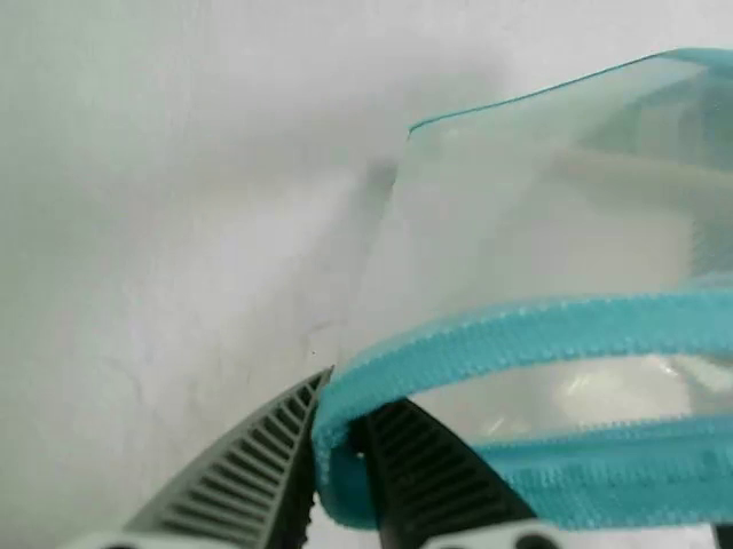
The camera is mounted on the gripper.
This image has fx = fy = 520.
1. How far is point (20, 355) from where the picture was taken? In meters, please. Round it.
0.26 meters
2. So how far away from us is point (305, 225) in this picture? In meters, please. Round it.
0.27 meters
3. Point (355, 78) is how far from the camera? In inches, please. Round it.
10 inches
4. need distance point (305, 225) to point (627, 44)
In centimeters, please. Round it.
19 centimeters
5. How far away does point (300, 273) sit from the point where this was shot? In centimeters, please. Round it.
27 centimeters
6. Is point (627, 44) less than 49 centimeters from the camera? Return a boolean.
true
